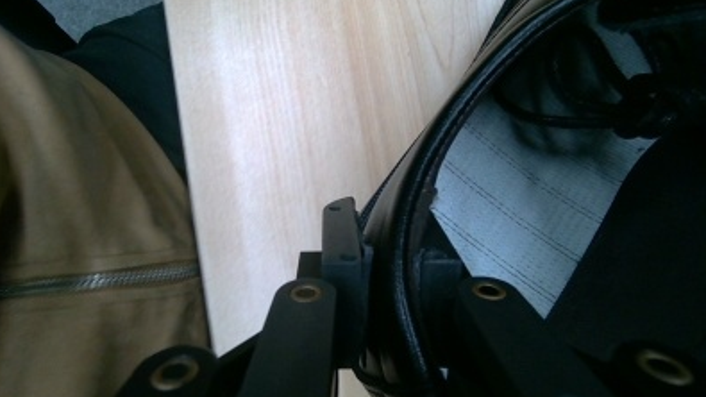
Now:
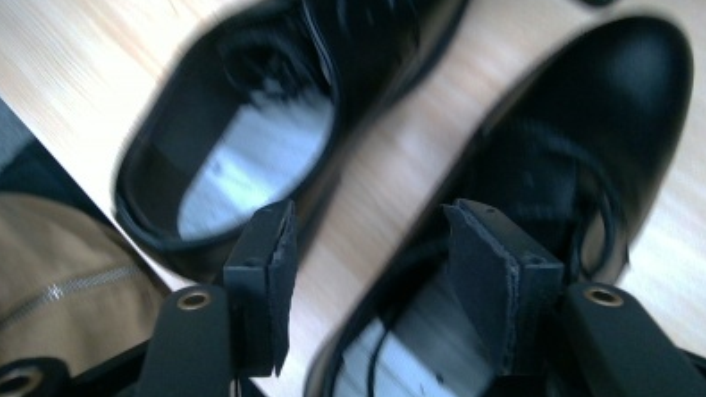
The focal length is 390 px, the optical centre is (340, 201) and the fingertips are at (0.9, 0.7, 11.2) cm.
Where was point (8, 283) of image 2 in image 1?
[45, 241]
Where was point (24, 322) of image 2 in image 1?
[45, 304]
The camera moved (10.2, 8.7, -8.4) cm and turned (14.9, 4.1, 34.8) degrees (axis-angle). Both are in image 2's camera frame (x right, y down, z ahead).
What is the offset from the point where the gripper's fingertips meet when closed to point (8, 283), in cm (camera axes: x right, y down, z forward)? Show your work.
Same point in image 1: (45, 241)
Lens distortion: small
Corrected for the turn = (45, 241) rotated by (-14.9, -4.1, -34.8) degrees = (82, 557)
Parallax in y = 557 - 283 = 274 px
Pixels from centre = 557 - 201 = 356 px
Depth = (focal length * move down - pixels from centre * move ahead) / parallax = (390 * 8.7 - 356 * (-8.4)) / 274 = (3393 - (-2990.4)) / 274 = 6383.4 / 274 = 23.3 cm
Right of the camera ~ -20.1 cm
Down from the camera ~ 4.9 cm
Offset = (right, down, depth) - fingertips = (-20.1, 4.9, 23.3) - (0.9, 0.7, 11.2) = (-21.0, 4.2, 12.1) cm
Between the fingers? no
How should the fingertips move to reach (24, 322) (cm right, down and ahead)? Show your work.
Same point in image 1: (45, 304)
Lens distortion: small
Corrected for the turn = (45, 304) rotated by (-14.9, -4.1, -34.8) degrees = (116, 636)
Parallax in y = 636 - 322 = 314 px
Pixels from centre = 636 - 201 = 435 px
Depth = (focal length * move down - pixels from centre * move ahead) / parallax = (390 * 8.7 - 435 * (-8.4)) / 314 = (3393 - (-3654)) / 314 = 7047 / 314 = 22.4 cm
Right of the camera ~ -18.4 cm
Down from the camera ~ 7.0 cm
Offset = (right, down, depth) - fingertips = (-18.4, 7.0, 22.4) - (0.9, 0.7, 11.2) = (-19.3, 6.3, 11.2) cm
Between the fingers? no
